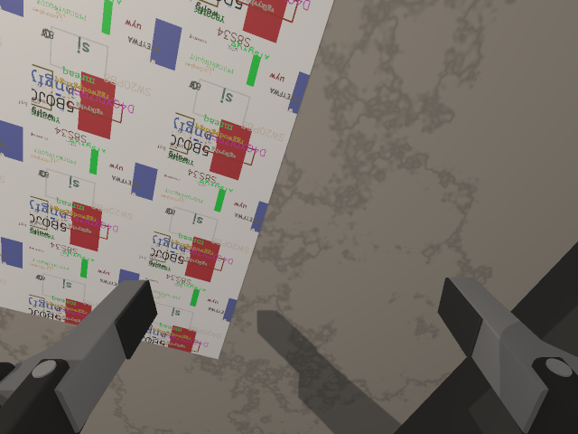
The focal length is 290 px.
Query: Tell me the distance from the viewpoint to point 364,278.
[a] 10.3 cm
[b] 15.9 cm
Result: b
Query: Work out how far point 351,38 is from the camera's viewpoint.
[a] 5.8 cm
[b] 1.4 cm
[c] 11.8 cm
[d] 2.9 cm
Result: c
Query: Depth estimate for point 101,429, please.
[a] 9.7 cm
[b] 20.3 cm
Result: b
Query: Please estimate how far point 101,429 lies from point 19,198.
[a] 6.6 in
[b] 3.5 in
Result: a
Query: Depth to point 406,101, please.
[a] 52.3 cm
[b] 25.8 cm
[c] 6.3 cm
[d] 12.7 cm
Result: d
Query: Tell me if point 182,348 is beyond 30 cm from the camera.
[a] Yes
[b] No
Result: b
